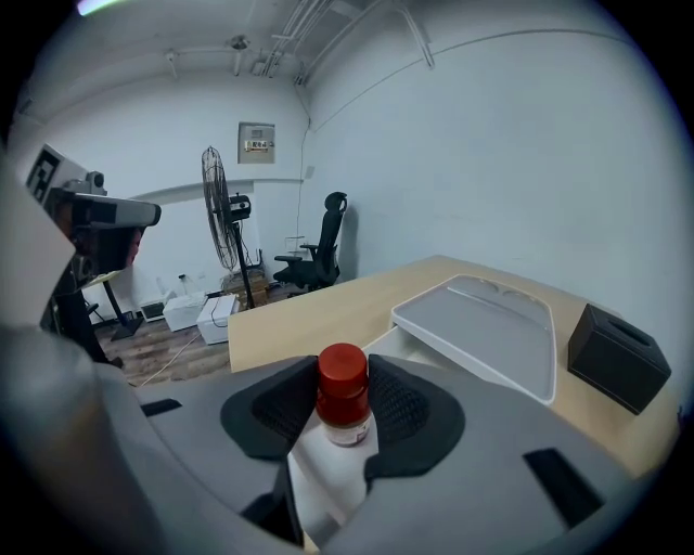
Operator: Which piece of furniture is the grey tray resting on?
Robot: table
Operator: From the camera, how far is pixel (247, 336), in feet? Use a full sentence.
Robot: The z-distance from the camera to pixel (247, 336) is 0.9 feet.
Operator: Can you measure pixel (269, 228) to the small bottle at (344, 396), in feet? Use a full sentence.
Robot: The distance separating pixel (269, 228) and the small bottle at (344, 396) is roughly 7.4 feet.
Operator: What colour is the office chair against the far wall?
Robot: black
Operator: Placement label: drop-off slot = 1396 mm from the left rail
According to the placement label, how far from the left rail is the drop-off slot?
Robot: 1396 mm
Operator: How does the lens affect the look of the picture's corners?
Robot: The wide fisheye lens leaves the corners dark and curves the view.
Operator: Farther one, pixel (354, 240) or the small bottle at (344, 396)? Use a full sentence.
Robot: Comparing pixel (354, 240) with the small bottle at (344, 396), the object at greater depth is pixel (354, 240).
